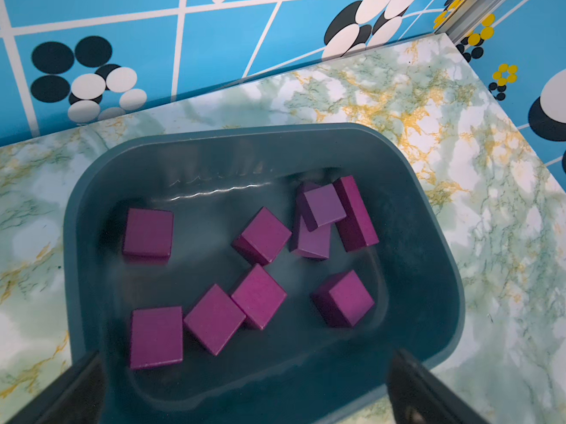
The real width of the purple bar at x=216, y=316 is roughly 1.1 inches.
The scene depth at the purple bar at x=216, y=316 is 7.2 inches.
